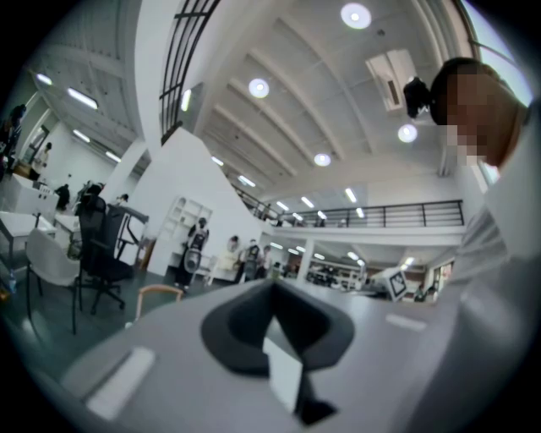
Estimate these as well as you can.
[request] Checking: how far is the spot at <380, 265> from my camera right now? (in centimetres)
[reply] About 617.7 cm.
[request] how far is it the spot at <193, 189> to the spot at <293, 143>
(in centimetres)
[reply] Just about 480.7 cm.
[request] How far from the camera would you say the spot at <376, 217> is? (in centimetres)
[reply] Somewhere near 335.7 cm.
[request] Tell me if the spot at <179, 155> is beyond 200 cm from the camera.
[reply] Yes.
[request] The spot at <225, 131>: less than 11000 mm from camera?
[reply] Yes.
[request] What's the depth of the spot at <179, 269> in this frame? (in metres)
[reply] Roughly 2.138 m.
